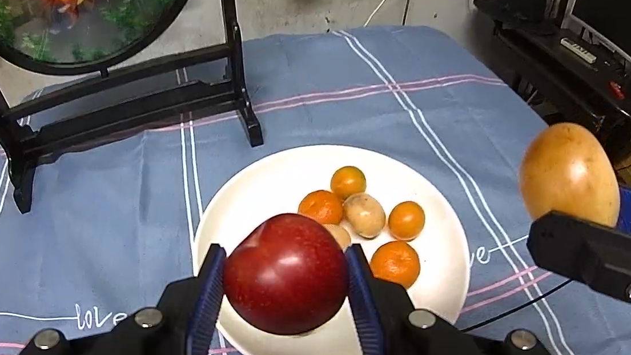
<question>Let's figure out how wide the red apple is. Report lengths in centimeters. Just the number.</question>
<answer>3.9</answer>
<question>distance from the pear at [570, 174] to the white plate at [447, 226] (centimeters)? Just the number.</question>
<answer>26.2</answer>
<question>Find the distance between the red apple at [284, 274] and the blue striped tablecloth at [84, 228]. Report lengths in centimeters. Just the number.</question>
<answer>34.6</answer>
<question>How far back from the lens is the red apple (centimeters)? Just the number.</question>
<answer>9.9</answer>
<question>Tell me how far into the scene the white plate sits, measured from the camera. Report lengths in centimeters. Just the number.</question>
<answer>32.0</answer>
